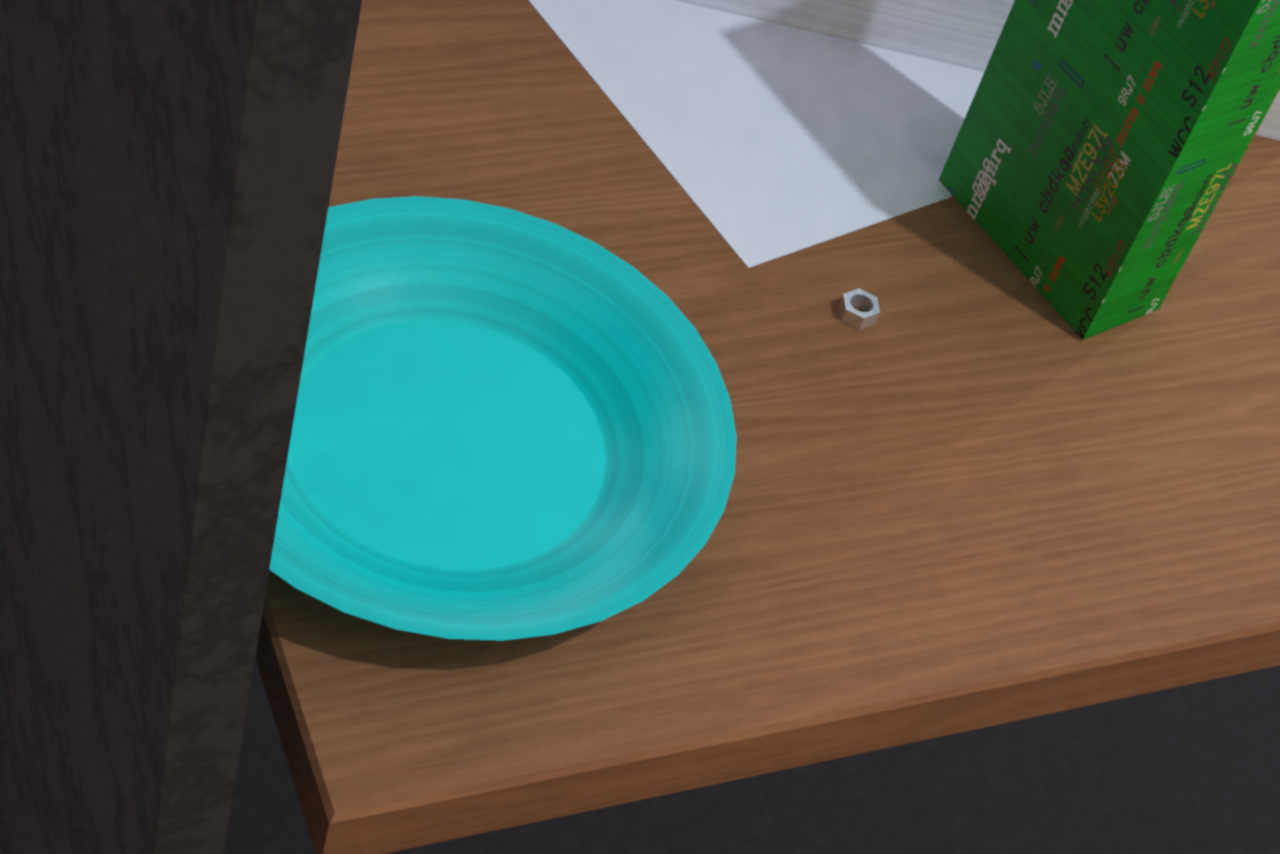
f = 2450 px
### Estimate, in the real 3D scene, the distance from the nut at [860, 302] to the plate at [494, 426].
16 centimeters

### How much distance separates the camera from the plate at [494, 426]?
82 centimeters

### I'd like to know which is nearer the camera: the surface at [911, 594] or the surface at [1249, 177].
The surface at [911, 594]

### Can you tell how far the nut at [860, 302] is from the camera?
90 centimeters

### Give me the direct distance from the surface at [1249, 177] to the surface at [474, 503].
38 centimeters

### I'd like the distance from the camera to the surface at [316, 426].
80 centimeters

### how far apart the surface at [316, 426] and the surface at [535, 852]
77 centimeters

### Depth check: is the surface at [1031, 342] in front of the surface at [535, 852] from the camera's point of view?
Yes

